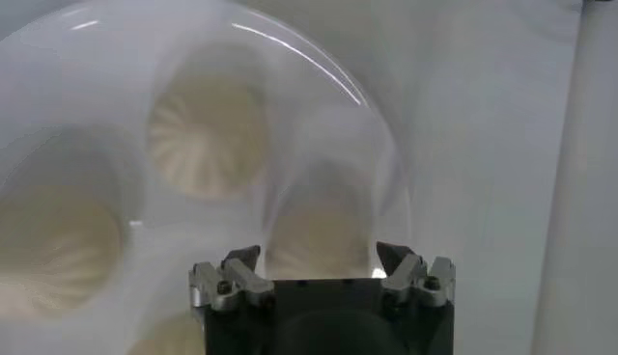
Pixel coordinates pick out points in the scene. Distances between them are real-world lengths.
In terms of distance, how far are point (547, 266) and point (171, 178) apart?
14.06 inches

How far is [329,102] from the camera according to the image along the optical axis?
24.2 cm

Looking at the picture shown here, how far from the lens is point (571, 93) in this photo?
30.2cm

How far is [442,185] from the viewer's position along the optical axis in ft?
0.924

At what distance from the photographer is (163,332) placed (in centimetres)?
22.5

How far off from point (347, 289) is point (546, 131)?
27.2cm

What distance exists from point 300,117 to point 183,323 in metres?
0.172

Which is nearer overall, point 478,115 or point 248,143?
point 248,143

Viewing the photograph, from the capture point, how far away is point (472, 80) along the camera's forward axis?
11.12 inches

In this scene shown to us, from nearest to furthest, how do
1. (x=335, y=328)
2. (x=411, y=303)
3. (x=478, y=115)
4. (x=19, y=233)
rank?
1. (x=335, y=328)
2. (x=411, y=303)
3. (x=19, y=233)
4. (x=478, y=115)

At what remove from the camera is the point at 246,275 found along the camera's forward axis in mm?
165

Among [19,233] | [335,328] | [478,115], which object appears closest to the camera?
[335,328]

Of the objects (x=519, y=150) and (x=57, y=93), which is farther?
(x=519, y=150)

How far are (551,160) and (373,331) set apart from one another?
0.938ft

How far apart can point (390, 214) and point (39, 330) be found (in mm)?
259

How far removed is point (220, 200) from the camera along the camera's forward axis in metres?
0.234

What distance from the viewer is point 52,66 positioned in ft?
0.636

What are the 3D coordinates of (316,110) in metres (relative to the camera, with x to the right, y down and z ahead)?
(0.004, -0.055, 0.241)

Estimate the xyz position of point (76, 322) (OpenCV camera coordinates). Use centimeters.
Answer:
(-16.0, 9.5, 21.5)

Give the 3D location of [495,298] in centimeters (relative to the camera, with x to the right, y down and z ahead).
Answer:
(17.6, 11.0, 30.1)

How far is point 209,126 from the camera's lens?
0.716 feet

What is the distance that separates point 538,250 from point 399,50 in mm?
236

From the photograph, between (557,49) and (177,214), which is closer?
(177,214)
